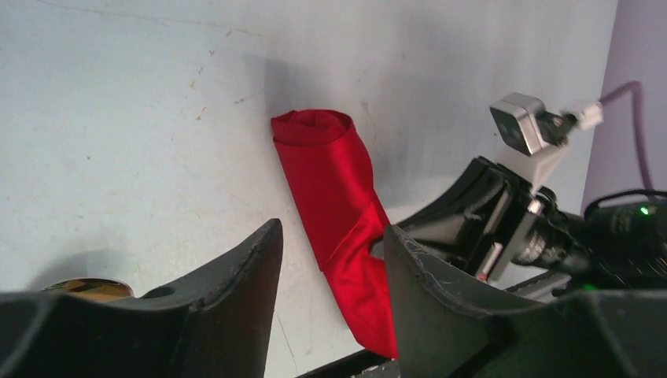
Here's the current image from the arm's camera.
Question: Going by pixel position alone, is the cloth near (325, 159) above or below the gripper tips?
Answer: above

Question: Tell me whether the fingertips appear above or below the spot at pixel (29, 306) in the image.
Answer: above

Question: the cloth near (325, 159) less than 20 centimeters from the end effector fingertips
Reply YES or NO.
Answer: YES

